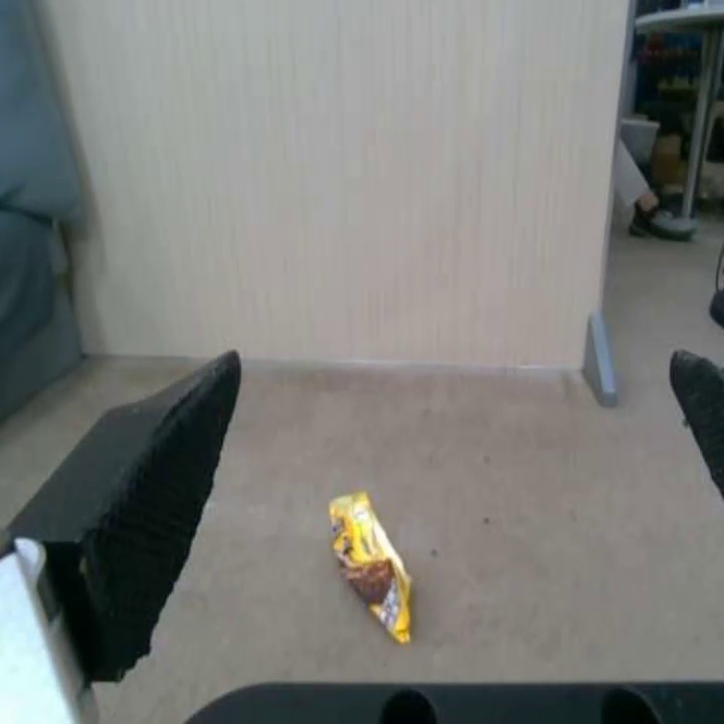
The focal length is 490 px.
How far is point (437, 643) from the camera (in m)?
0.576
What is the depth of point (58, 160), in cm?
101.1
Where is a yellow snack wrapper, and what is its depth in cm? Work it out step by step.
Pixel: (371, 564)
Opposite edges: (336, 498), (409, 639)
Span in the image = sqrt((409 - 336)^2 + (639 - 498)^2) = 159 px
Physical span ≈ 19.4 cm
Distance from the camera = focal length * physical span / span in the image = 490 * 19.4 / 159 = 59.8 cm
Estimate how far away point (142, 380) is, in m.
1.141
